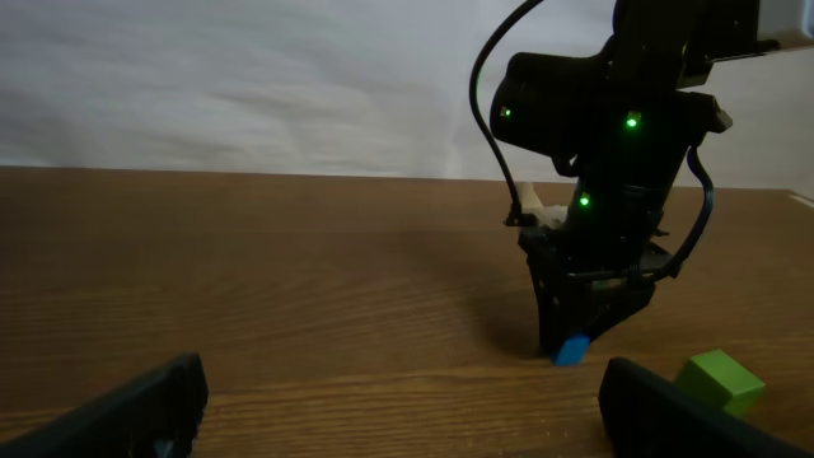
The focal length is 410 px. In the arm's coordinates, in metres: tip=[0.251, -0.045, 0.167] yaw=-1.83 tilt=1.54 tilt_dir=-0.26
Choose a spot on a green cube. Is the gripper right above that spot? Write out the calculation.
Green cube: at (720, 379)
Where the gripper would land: below the image
Error right in the image ≈ 0.206 m
Error up in the image ≈ 0.114 m
Image right, in the arm's axes = (cos(yaw), sin(yaw)) = (cos(-1.83), sin(-1.83)) = (-0.256, -0.967)
Image up, in the arm's axes = (-sin(yaw), cos(yaw)) = (0.967, -0.256)
Move = error right × image right + error up × image up = 0.206 × (-0.256, -0.967) + 0.114 × (0.967, -0.256) = (0.058, -0.228) m
New position = tip + move = (0.251, -0.045) + (0.058, -0.228) = (0.309, -0.273) m
Distance to move = √(0.058² + (-0.228)²) = 0.235 m
Lined up (within 0.02 m)? 0.235 ≥ 0.02, so no
